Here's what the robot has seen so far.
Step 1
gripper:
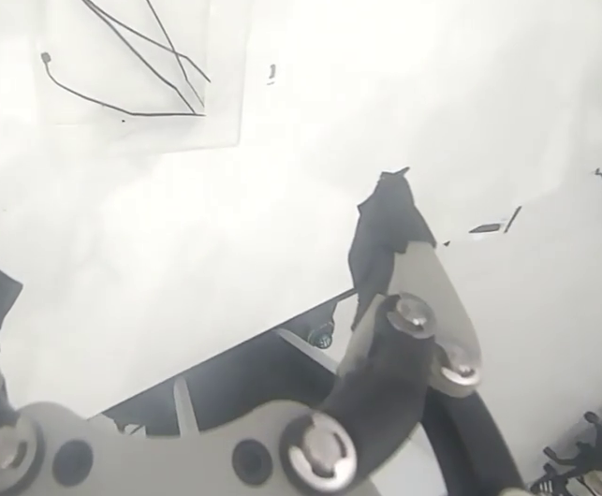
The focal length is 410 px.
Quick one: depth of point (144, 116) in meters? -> 0.205 m
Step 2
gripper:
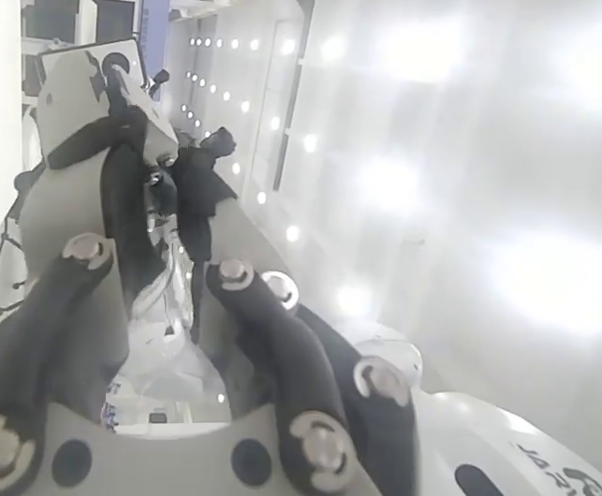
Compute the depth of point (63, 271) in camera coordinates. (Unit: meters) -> 0.081 m
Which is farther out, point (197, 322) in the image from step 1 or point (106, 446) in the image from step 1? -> Point (197, 322) in the image from step 1
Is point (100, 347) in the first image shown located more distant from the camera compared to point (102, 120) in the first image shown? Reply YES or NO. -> YES
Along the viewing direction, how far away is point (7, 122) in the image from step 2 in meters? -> 0.499 m
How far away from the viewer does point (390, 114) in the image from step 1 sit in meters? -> 0.299 m
